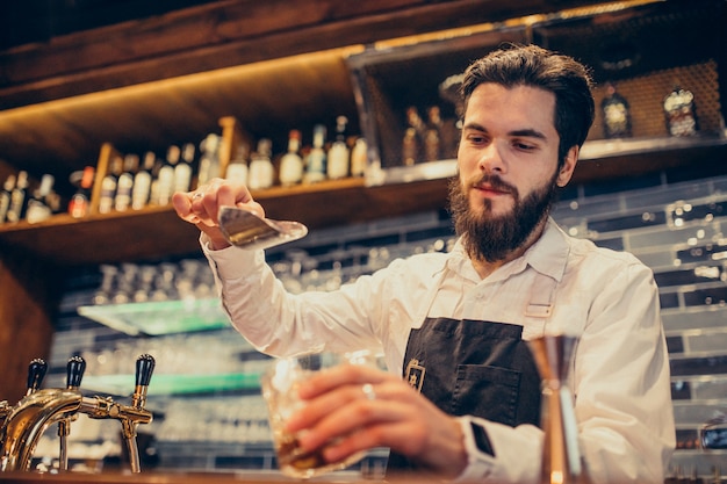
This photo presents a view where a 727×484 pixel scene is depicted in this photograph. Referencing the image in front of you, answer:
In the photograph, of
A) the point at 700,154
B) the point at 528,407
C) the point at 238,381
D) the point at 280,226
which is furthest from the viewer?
the point at 238,381

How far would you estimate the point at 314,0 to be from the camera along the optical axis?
2477 millimetres

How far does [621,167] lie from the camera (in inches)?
92.8

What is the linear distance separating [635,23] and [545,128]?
812mm

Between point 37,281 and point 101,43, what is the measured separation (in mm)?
1365

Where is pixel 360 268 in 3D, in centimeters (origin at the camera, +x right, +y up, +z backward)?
(-1, -12, -292)

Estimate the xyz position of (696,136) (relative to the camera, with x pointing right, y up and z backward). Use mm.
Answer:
(1075, 341, -2152)

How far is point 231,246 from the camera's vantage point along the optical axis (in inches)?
57.3

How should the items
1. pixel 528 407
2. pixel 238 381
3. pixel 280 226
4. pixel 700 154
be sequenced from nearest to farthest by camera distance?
pixel 280 226 < pixel 528 407 < pixel 700 154 < pixel 238 381

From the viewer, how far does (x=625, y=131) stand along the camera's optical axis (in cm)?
232

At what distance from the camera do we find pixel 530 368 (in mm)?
1397

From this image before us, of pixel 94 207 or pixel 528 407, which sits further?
pixel 94 207

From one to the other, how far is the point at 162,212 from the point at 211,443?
103cm

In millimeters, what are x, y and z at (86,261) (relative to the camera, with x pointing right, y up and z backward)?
(-1431, -102, -3443)

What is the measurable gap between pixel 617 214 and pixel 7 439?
212cm

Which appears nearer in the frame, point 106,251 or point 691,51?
point 691,51

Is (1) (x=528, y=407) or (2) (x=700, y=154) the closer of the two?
(1) (x=528, y=407)

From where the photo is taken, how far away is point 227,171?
9.08 ft

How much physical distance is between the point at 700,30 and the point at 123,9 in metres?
2.29

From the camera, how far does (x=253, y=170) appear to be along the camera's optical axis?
9.29 ft

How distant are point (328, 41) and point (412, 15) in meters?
0.34

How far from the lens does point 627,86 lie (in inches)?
96.3

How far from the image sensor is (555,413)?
79 cm
